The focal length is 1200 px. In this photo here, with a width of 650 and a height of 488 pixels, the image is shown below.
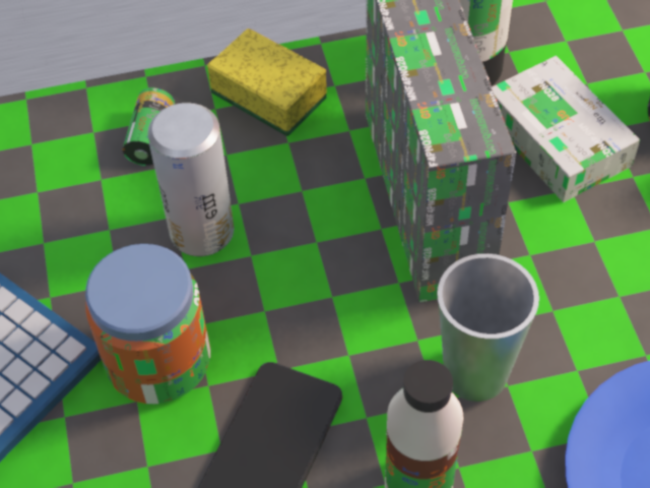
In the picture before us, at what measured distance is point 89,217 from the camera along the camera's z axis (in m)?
1.006

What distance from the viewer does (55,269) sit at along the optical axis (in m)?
0.976

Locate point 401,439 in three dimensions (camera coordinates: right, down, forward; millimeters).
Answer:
(49, 124, 763)

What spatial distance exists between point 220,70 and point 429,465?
0.429 m

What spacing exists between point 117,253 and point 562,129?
0.388 metres

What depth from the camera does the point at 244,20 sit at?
2.084 metres

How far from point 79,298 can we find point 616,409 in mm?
424

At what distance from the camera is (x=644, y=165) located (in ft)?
3.356

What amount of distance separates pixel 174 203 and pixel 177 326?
0.123 meters

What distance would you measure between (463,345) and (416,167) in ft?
0.430

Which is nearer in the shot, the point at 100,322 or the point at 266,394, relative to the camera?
the point at 100,322

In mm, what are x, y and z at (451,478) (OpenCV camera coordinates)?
(86, 160, 820)

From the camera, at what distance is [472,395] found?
890mm

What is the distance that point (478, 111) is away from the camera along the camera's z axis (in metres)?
0.837

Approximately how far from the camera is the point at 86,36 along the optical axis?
2.073 m

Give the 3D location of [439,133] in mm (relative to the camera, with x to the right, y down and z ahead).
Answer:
(78, -76, 826)

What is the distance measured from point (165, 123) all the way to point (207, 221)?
92 millimetres

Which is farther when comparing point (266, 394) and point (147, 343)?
point (266, 394)

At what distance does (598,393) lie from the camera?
2.872 ft

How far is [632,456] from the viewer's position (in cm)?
86.4
